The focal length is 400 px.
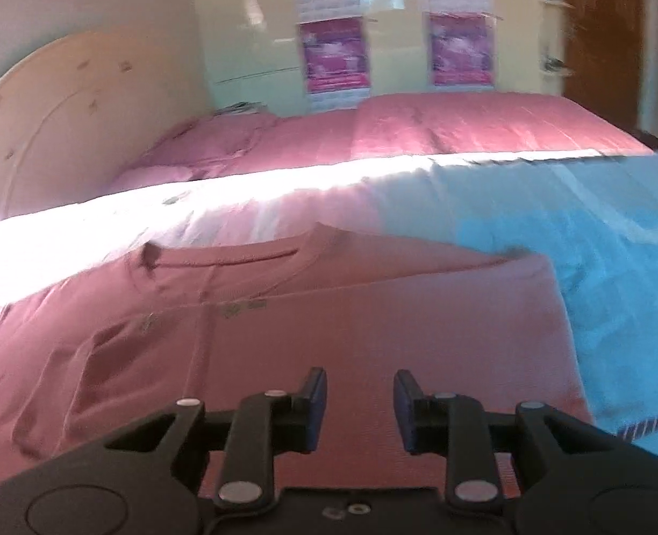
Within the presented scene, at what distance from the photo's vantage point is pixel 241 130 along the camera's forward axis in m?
1.730

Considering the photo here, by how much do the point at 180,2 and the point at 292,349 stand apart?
2.412 meters

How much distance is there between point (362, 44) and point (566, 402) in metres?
2.443

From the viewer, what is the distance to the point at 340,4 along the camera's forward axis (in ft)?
6.627

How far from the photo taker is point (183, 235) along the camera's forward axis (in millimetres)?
392

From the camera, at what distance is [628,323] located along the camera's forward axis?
0.203m

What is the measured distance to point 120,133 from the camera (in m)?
1.393

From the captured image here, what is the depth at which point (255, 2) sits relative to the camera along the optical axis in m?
2.012

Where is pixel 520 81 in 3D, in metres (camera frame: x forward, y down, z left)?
(2.216, -1.249, -1.217)

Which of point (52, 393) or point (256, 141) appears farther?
point (256, 141)

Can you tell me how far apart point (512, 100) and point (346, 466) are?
176.1cm

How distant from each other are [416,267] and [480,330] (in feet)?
0.248

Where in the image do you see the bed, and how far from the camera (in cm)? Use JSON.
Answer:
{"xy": [477, 127], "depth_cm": 119.2}

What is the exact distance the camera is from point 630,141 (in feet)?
3.371

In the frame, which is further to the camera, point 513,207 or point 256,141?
point 256,141

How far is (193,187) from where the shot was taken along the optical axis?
49.3 cm

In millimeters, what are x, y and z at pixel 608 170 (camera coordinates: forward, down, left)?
(371, -118, -317)

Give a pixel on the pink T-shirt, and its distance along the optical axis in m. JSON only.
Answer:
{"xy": [316, 326], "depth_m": 0.255}

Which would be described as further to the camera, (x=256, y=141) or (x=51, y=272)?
(x=256, y=141)
